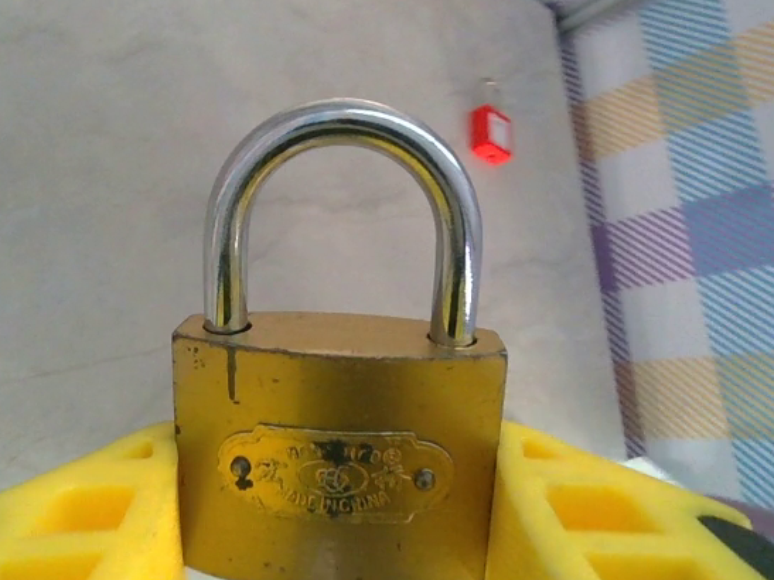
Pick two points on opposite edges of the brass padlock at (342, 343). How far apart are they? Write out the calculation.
Real size ≈ 4.6 cm
Opposite edges: (173, 343), (501, 343)
Size in pixels = 501 − 173 = 328 px
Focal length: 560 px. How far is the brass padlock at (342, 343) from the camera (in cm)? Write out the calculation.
Depth = focal length × real size / size in pixels = 560 × 4.6 / 328 = 7.9 cm
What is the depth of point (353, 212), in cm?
40.8
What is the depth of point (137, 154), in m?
0.313
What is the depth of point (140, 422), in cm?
28.0
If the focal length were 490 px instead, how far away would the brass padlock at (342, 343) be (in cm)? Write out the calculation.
Depth = focal length × real size / size in pixels = 490 × 4.6 / 328 = 6.9 cm
